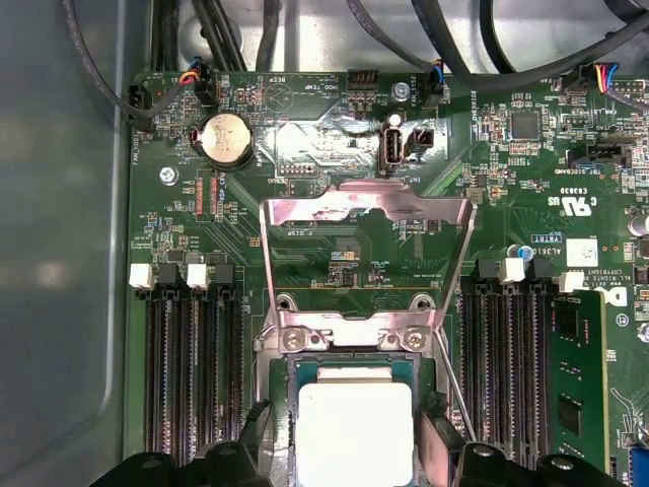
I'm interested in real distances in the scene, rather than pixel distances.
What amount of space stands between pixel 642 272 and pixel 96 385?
217 mm

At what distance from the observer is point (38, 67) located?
0.370ft

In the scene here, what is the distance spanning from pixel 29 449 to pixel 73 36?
0.122 metres

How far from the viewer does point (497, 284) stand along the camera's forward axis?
0.504 feet

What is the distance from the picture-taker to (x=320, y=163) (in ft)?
0.540

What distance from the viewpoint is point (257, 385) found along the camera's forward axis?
0.518 ft

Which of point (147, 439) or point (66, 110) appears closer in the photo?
point (66, 110)

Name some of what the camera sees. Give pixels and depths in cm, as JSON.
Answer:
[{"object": "motherboard", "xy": [507, 183], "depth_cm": 16.5}, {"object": "metal load plate", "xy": [365, 217], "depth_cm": 16.4}]

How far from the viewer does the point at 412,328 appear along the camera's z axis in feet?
0.510

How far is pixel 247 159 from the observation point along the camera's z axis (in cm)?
16.4

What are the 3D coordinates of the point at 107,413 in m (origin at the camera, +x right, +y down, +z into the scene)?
(-0.081, 0.062, 0.150)

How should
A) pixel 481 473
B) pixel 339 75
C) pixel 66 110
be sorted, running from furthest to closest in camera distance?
pixel 339 75
pixel 66 110
pixel 481 473

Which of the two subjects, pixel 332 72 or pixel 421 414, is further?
pixel 332 72

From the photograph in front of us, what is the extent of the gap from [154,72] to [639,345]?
229 millimetres

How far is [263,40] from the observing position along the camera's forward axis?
0.182 m

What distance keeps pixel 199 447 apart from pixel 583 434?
0.460ft

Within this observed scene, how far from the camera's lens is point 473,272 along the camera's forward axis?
5.96 inches

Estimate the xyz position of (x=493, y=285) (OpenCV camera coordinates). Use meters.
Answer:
(0.065, 0.014, 0.154)
